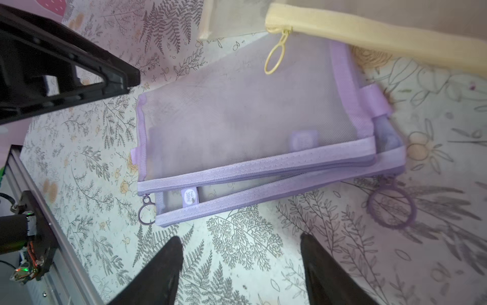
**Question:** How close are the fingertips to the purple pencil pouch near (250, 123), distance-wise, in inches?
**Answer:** About 4.1in.

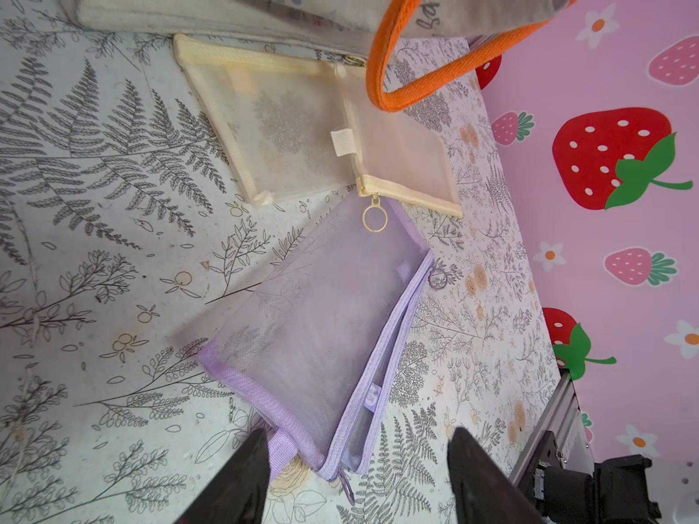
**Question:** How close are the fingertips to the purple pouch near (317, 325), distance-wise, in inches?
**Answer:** About 5.6in.

